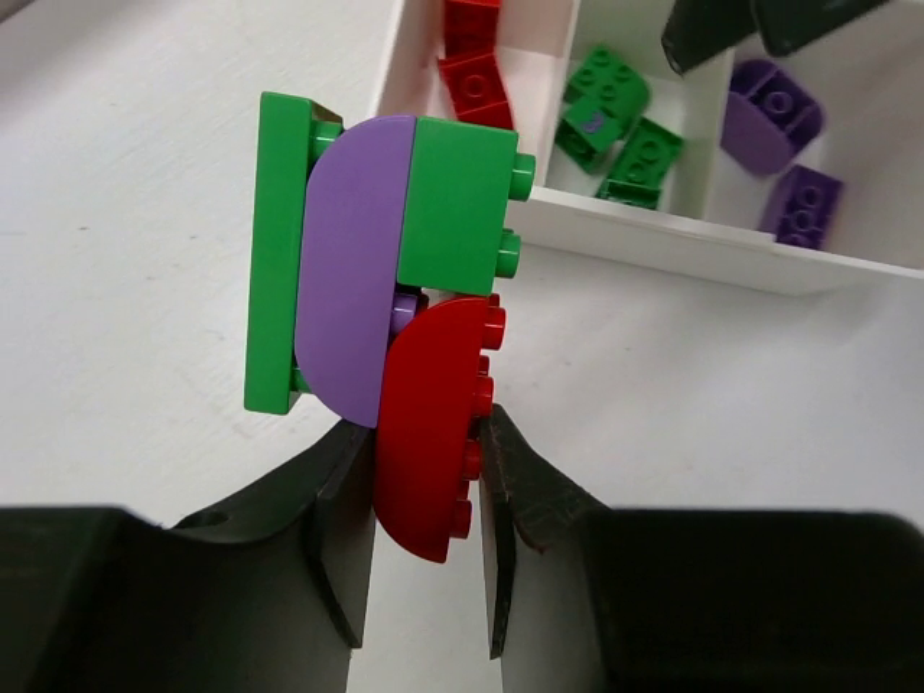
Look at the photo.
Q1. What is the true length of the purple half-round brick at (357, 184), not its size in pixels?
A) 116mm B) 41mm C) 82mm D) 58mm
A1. D

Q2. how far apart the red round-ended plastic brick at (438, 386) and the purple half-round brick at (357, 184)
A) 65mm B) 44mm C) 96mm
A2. B

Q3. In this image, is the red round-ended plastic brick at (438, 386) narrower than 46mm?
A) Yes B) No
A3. A

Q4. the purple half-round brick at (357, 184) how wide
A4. 19mm

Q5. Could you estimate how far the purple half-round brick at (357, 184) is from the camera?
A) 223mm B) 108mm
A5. B

